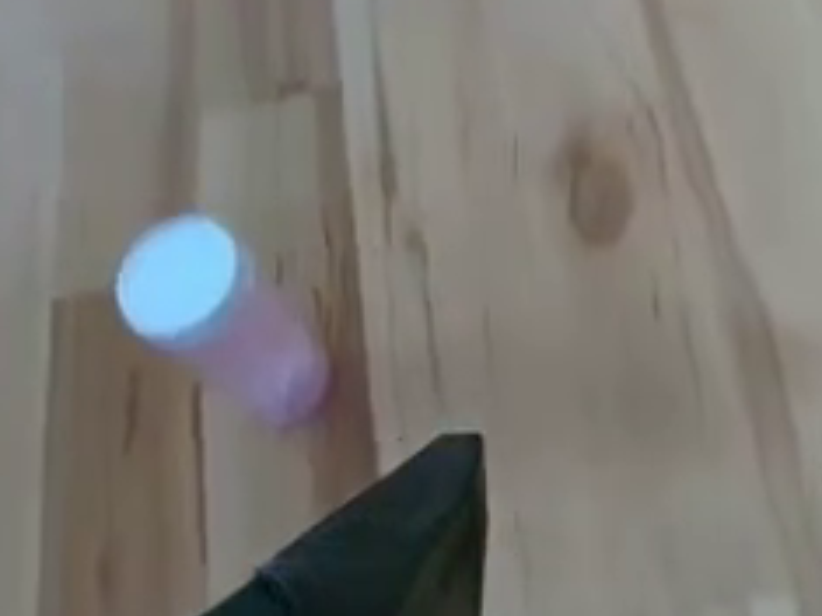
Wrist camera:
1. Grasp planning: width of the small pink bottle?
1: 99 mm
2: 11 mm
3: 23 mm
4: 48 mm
3: 23 mm
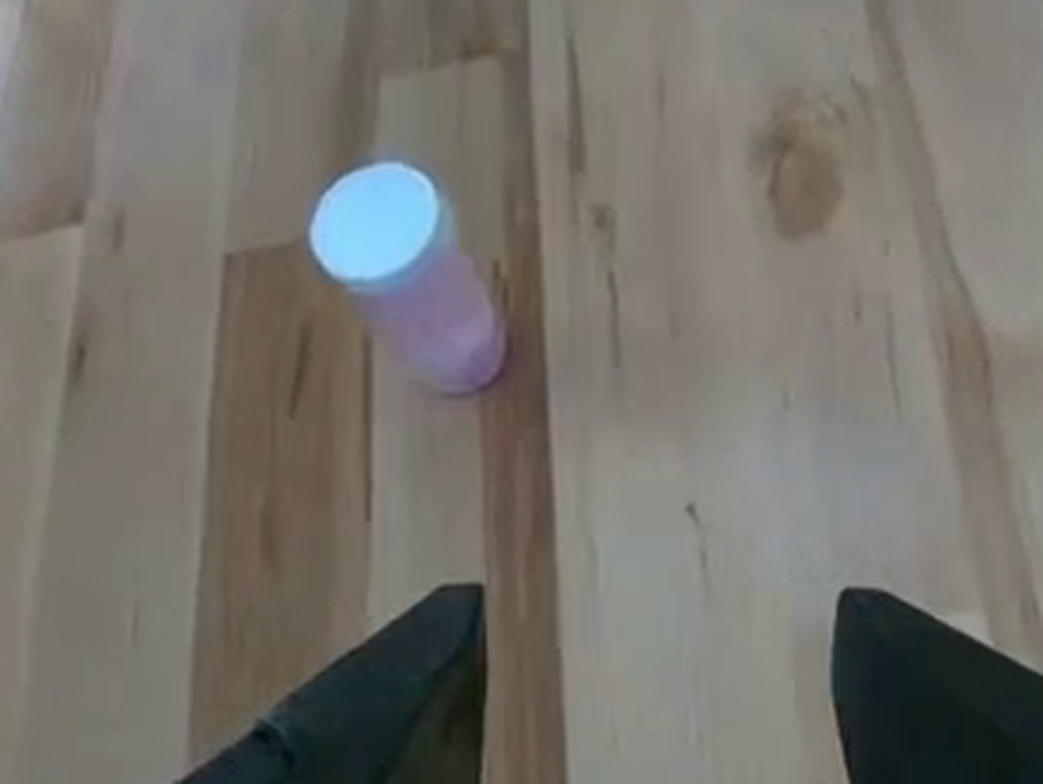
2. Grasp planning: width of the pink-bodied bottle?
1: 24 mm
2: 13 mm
1: 24 mm
